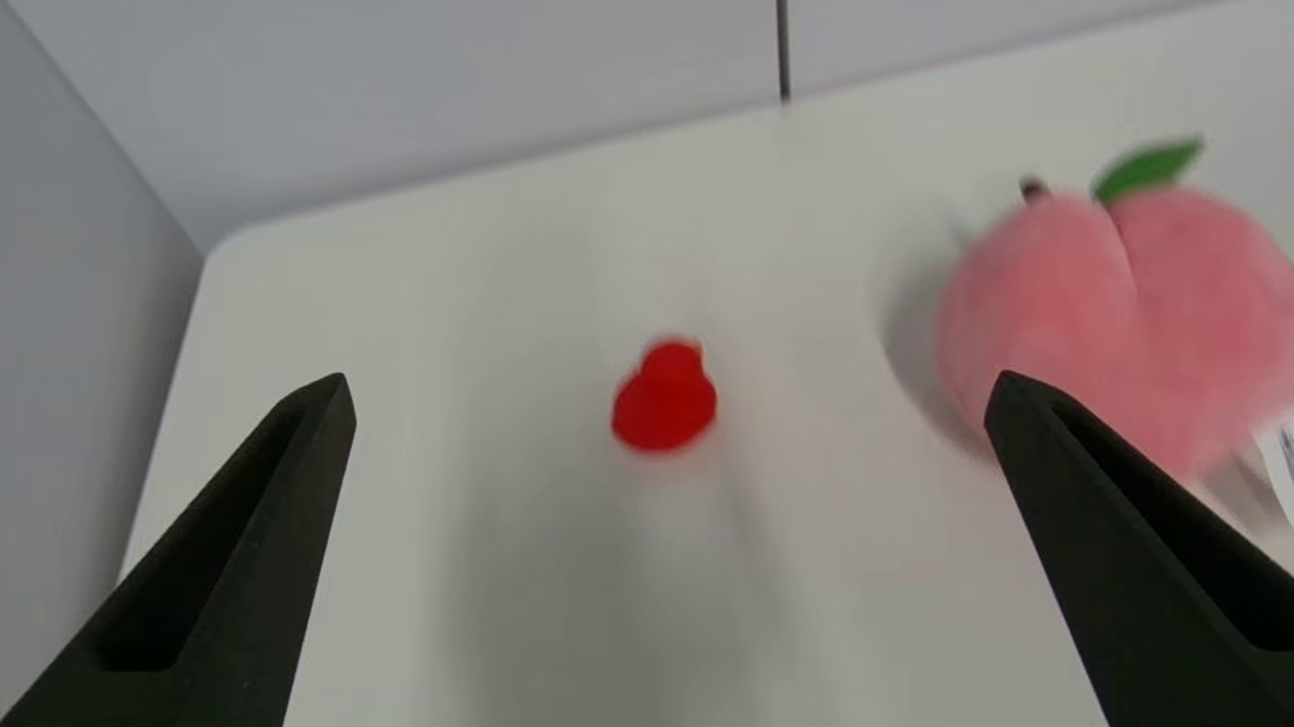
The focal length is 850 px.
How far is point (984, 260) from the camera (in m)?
0.32
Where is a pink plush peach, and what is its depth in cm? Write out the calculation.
Pixel: (1128, 296)
Edge pixels: (1024, 206), (1219, 461)
Size in pixels = √((1219 − 1024)² + (461 − 206)²) = 321 px
Actual size ≈ 11.2 cm
Depth = focal length × actual size / size in pixels = 850 × 11.2 / 321 = 29.7 cm
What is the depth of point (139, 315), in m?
0.49
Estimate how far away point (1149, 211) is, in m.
0.30
